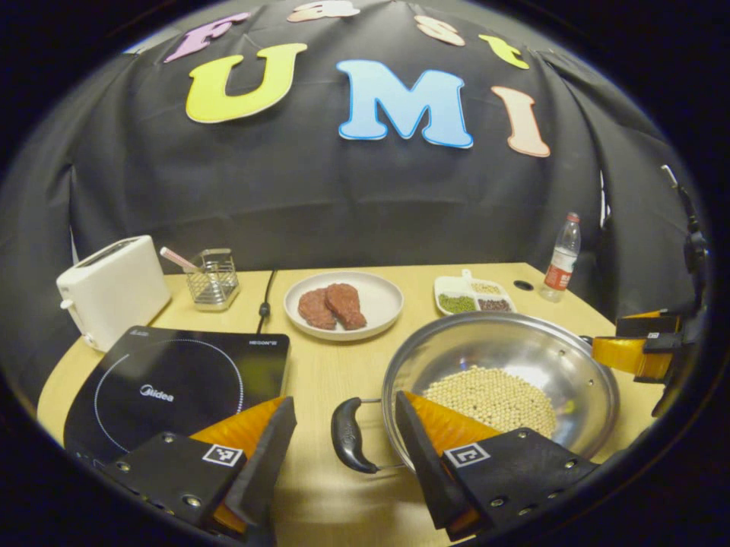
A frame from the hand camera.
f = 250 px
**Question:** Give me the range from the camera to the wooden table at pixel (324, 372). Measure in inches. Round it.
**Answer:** I'd say 12 in.

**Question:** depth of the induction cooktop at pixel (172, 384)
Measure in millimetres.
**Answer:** Somewhere near 172 mm.

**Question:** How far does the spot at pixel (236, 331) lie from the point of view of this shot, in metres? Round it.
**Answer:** About 0.36 m.

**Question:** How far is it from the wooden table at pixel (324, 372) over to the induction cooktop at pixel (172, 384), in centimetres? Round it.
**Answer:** Roughly 19 cm in a straight line.

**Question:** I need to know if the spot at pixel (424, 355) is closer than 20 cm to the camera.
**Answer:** no

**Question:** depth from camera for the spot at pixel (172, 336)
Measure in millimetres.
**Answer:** That's 242 mm.

